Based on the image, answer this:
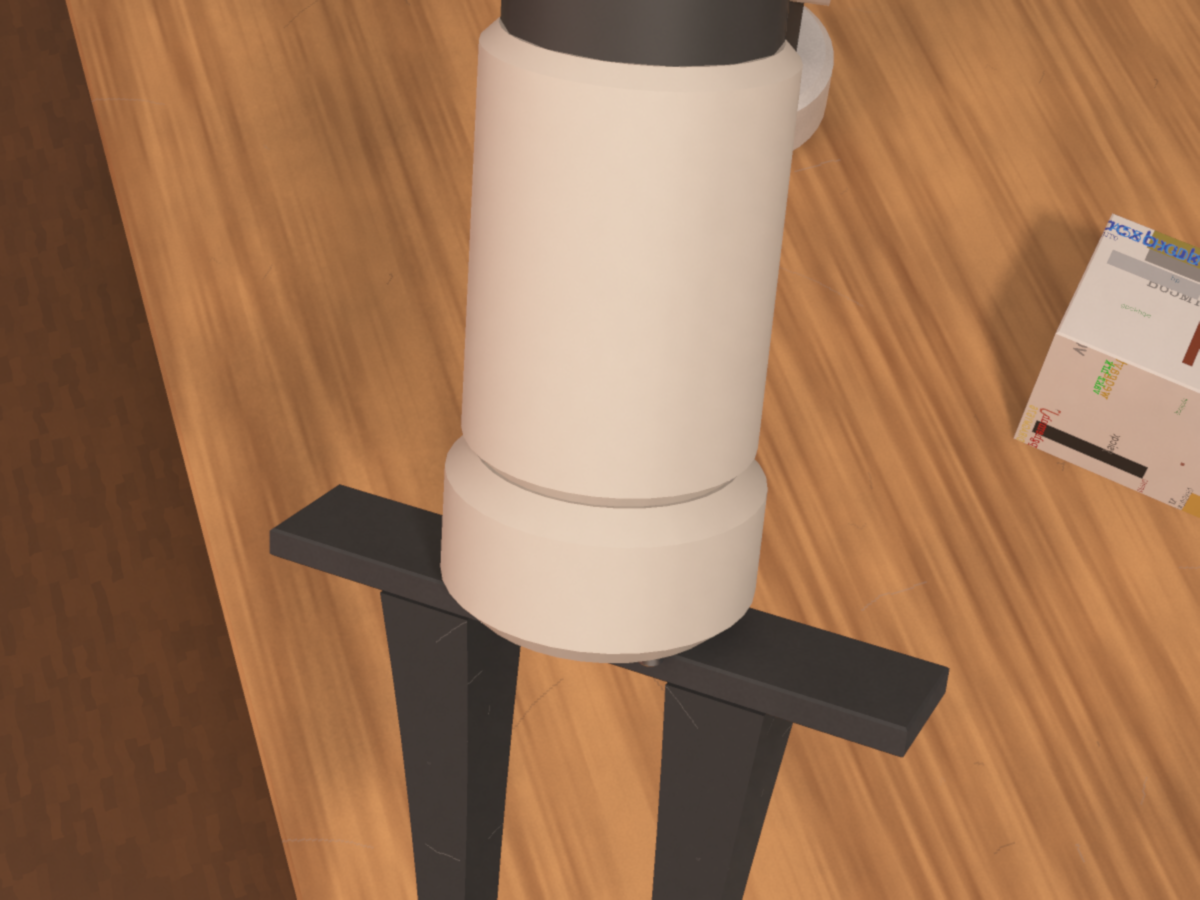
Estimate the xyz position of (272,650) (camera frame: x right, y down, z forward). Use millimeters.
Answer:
(-123, 75, 734)

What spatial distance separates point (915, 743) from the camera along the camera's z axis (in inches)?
28.36

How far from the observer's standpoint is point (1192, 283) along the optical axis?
2.398 feet

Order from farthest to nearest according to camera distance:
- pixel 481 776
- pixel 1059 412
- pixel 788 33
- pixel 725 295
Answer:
pixel 788 33
pixel 1059 412
pixel 481 776
pixel 725 295

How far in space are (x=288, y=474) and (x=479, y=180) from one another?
47.1 cm

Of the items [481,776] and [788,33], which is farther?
[788,33]

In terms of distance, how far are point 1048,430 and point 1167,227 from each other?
0.132 metres

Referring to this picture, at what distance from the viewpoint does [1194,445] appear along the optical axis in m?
0.734

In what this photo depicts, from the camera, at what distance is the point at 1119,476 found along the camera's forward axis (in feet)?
2.533

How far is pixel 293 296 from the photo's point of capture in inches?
32.06

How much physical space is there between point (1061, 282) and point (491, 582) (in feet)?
1.789

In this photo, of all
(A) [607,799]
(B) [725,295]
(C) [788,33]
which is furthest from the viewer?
(C) [788,33]

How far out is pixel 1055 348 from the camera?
72.7 centimetres

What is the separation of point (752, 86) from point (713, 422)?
2.21 inches

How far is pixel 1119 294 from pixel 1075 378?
0.035 meters

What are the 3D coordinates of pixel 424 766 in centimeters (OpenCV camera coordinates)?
(-3.4, 6.2, 38.0)

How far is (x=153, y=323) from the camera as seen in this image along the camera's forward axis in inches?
31.75

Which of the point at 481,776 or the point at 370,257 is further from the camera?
the point at 370,257

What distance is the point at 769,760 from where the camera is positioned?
354 millimetres

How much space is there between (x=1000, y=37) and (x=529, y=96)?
640 millimetres

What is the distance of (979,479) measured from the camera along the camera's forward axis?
2.549ft

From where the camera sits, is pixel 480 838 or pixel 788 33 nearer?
pixel 480 838

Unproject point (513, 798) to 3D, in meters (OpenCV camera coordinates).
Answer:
(-0.031, 0.126, 0.707)
